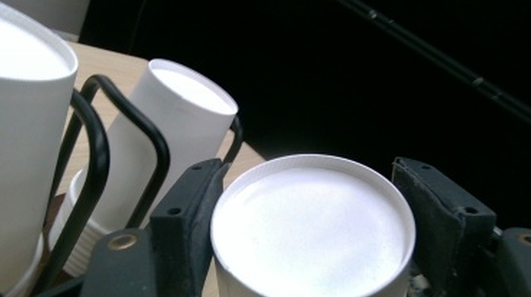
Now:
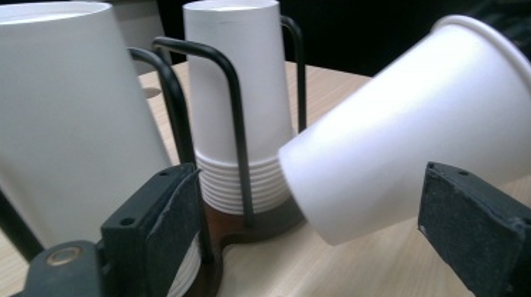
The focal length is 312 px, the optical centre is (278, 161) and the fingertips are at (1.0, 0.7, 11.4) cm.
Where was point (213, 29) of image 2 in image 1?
[168, 109]
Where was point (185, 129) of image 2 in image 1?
[92, 202]
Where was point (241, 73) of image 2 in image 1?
[173, 161]
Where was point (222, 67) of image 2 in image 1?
[157, 149]
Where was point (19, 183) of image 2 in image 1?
out of view
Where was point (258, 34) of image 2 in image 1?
[204, 133]
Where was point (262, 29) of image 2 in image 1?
[211, 130]
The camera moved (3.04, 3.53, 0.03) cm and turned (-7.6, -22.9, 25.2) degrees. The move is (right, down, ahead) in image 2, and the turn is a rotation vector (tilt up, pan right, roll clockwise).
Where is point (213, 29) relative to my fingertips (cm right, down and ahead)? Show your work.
In image 1: (168, 109)
Lens distortion: small
Without the rotation = (168, 109) rotated by (7.6, 22.9, -25.2) degrees = (273, 95)
Disparity in y = 95 − 29 = 66 px
Pixels from centre = 95 − 161 = -66 px
Depth = (focal length × move down − pixels from centre × move ahead) ÷ disparity = (312 × 3.53 − (-66) × 0.03) ÷ 66 = (1101.36 − (-1.98)) ÷ 66 = 1103.34 ÷ 66 = 16.7 cm
Right of the camera = (x − centre x) × depth ÷ focal length = (213 − 278) × 16.7 ÷ 312 = -3.5 cm
Down from the camera = (y − centre y) × depth ÷ focal length = (29 − 161) × 16.7 ÷ 312 = -7.1 cm
From the fingertips = (right, down, depth) − fingertips = (-3.5, -7.1, 16.7) − (1.0, 0.7, 11.4) = (-4.5, -7.8, 5.3) cm
Between the fingers? no
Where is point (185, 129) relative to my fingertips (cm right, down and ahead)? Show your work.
In image 1: (92, 202)
Lens distortion: small
Without the rotation = (92, 202) rotated by (7.6, 22.9, -25.2) degrees = (254, 198)
Disparity in x = 254 − 185 = 69 px
Pixels from centre = 254 − 278 = -24 px
Depth = (focal length × move right − pixels from centre × move ahead) ÷ disparity = (312 × 3.04 − (-24) × 0.03) ÷ 69 = (948.48 − (-0.72)) ÷ 69 = 949.2 ÷ 69 = 13.8 cm
Right of the camera = (x − centre x) × depth ÷ focal length = (185 − 278) × 13.8 ÷ 312 = -4.1 cm
Down from the camera = (y − centre y) × depth ÷ focal length = (129 − 161) × 13.8 ÷ 312 = -1.4 cm
From the fingertips = (right, down, depth) − fingertips = (-4.1, -1.4, 13.8) − (1.0, 0.7, 11.4) = (-5.1, -2.1, 2.4) cm
Between the fingers? no
